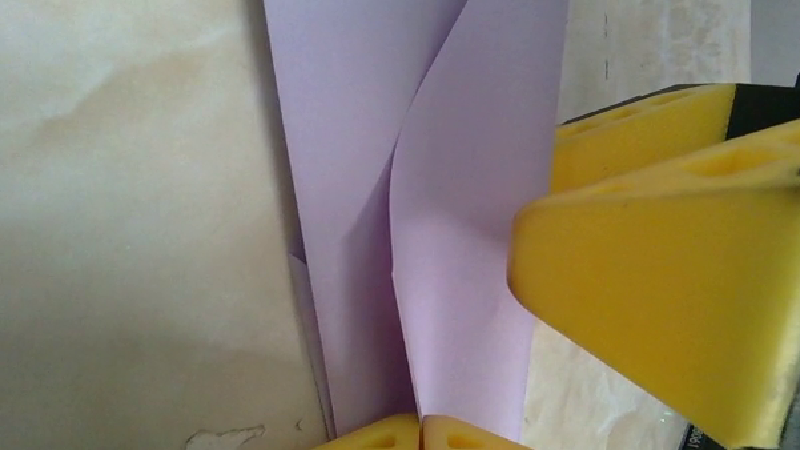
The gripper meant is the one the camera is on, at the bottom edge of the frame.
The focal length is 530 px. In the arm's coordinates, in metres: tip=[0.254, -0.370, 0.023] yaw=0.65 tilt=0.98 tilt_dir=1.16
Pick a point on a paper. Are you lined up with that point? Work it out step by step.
Paper: at (365, 1)
Where the gripper would land if lowered vertically: (384, 429)
Gap right in the picture ≈ -0.013 m
Gap up in the picture ≈ 0.074 m
Picture right, in the arm's axes = (cos(yaw), sin(yaw)) = (cos(0.65), sin(0.65)) = (0.796, 0.605)
Picture up, in the arm's axes = (-sin(yaw), cos(yaw)) = (-0.605, 0.796)
Move = gap right × picture right + gap up × picture up = -0.013 × (0.796, 0.605) + 0.074 × (-0.605, 0.796) = (-0.055, 0.051) m
Target = tip + move = (0.254, -0.370) + (-0.055, 0.051) = (0.199, -0.319) m
Length of the move = √((-0.055)² + 0.051²) = 0.075 m
Lined up (within 0.02 m)? 0.075 ≥ 0.02, so no
